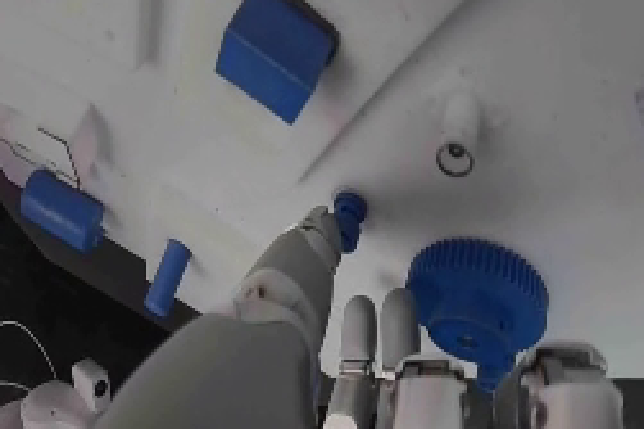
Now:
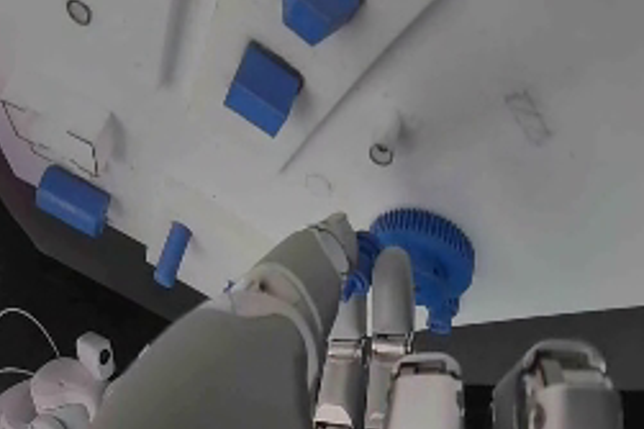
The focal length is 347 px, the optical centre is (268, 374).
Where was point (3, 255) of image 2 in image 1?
[15, 258]
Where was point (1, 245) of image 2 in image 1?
[12, 248]
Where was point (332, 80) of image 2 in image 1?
[382, 41]
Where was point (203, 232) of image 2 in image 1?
[205, 252]
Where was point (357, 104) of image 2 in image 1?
[417, 84]
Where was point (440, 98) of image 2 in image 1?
[542, 84]
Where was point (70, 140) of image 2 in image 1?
[44, 138]
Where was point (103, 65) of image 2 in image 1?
[72, 40]
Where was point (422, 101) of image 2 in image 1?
[514, 86]
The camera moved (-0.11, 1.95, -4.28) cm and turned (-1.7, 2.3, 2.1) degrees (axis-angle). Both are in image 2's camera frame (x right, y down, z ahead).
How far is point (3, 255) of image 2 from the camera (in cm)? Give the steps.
Match in image 1: (15, 258)
Lens distortion: too large to triangulate
Estimated depth: about 110.4 cm
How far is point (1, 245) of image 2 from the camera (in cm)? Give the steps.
Match in image 1: (12, 248)
Lens distortion: too large to triangulate
Estimated depth: about 109.5 cm
